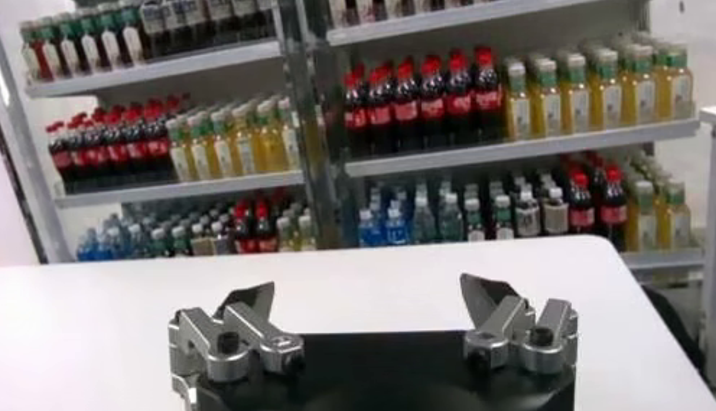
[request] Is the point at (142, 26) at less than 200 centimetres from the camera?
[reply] yep
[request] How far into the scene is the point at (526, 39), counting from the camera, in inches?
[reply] 56.5 inches
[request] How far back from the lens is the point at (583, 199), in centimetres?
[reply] 121.4 centimetres
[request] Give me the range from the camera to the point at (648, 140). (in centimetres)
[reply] 114.3 centimetres
